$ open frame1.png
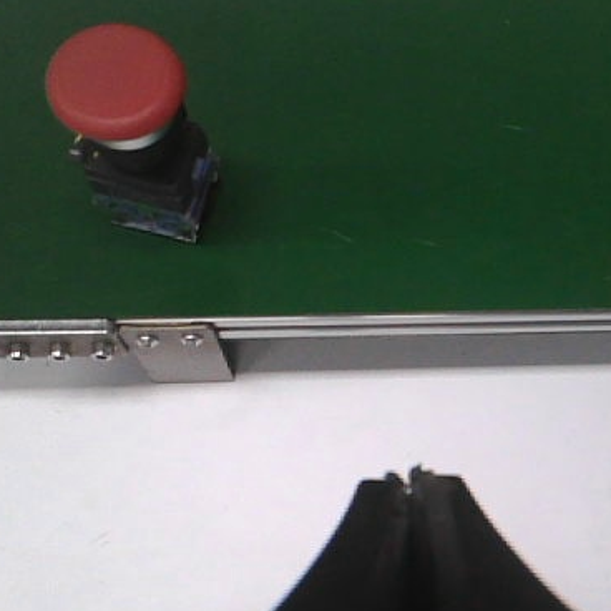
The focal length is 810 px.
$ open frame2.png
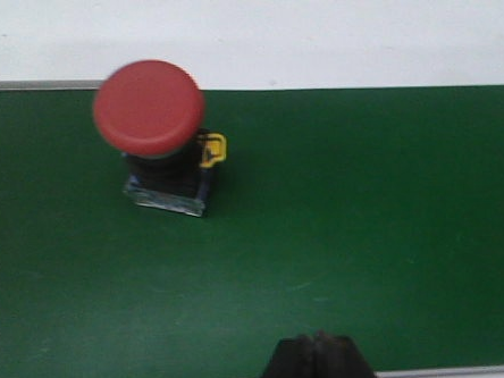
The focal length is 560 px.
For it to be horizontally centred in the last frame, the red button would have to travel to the right.
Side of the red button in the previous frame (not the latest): left.
